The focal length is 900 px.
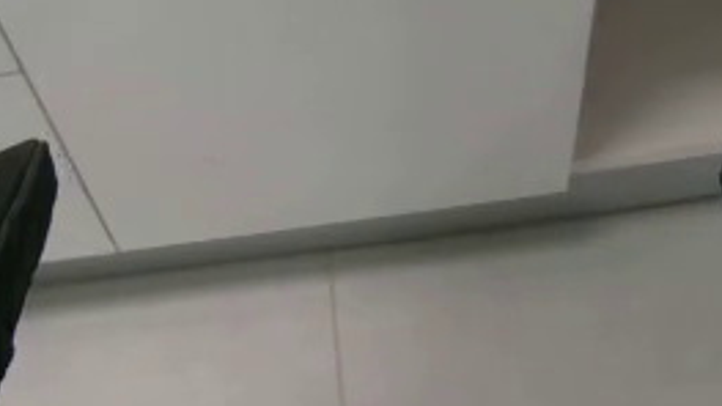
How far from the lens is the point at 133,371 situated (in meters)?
0.824

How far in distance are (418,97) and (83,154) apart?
0.253 meters

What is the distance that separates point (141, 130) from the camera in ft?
2.158

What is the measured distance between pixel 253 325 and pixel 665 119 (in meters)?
0.413

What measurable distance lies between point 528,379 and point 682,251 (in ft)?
0.671

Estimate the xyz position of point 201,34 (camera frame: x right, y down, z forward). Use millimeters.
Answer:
(-105, -111, 594)

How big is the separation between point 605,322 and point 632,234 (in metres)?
0.105

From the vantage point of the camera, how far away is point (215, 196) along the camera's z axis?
0.726 m

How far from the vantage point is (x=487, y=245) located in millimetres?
883

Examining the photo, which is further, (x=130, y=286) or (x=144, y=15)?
(x=130, y=286)

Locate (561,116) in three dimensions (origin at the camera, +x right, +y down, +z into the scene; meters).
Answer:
(0.152, -0.065, 0.697)

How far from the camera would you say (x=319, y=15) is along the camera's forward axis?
59.3cm

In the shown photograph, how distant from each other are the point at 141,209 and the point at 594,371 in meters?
0.411

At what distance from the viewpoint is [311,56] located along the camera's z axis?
24.43 inches

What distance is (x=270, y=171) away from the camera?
70.8 centimetres

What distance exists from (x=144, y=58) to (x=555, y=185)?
0.354m

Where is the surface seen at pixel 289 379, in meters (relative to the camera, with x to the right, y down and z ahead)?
(-0.065, 0.160, 0.808)

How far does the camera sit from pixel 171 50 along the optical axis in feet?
1.976

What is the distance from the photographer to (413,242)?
2.922 feet
